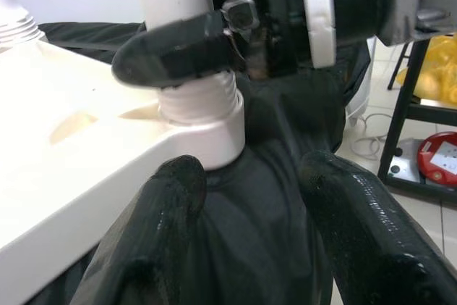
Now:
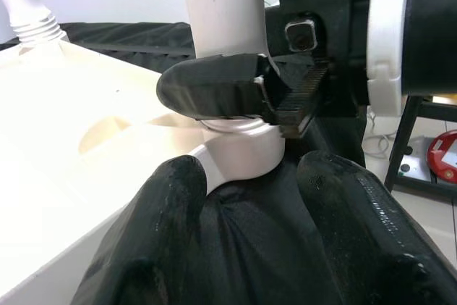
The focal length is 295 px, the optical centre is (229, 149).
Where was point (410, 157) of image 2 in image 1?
[399, 158]
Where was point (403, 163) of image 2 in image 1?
[393, 164]
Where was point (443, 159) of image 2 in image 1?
[432, 161]
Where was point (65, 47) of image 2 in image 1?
[43, 47]
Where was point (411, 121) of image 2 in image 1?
[400, 122]
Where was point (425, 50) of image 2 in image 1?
moved
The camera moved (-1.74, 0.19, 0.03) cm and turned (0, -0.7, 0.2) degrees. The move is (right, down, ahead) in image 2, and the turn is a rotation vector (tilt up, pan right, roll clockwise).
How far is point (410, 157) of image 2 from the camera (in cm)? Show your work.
Match in image 1: (399, 158)
Lens distortion: small
Without the rotation = (399, 158) rotated by (0, 0.7, -0.2) degrees = (404, 157)
Disparity in x = 404 − 410 = -6 px, too small to triangulate
Depth by eye ≈ 88.1 cm
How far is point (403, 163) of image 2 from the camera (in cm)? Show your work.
Match in image 1: (393, 164)
Lens distortion: small
Without the rotation = (393, 164) rotated by (0, 0.7, -0.2) degrees = (398, 164)
Disparity in x = 398 − 403 = -5 px, too small to triangulate
Depth by eye ≈ 87.5 cm
